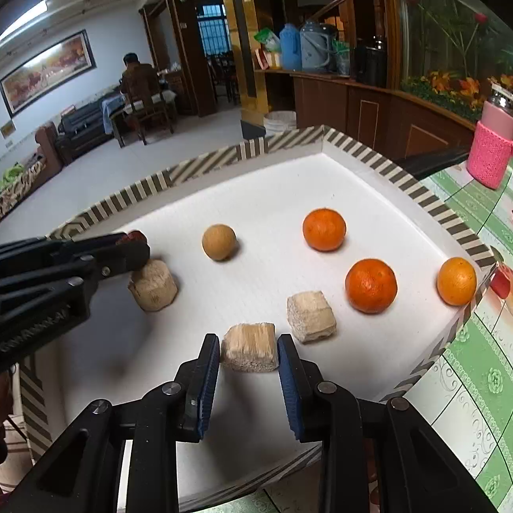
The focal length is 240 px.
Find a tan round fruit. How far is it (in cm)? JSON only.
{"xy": [218, 241], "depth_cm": 15.8}
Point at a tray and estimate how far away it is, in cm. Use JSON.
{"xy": [286, 175], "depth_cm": 22.3}
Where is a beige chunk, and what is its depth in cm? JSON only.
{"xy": [249, 346], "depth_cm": 10.9}
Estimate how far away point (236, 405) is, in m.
0.116
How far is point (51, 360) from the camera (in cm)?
13.1
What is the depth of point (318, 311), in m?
0.118
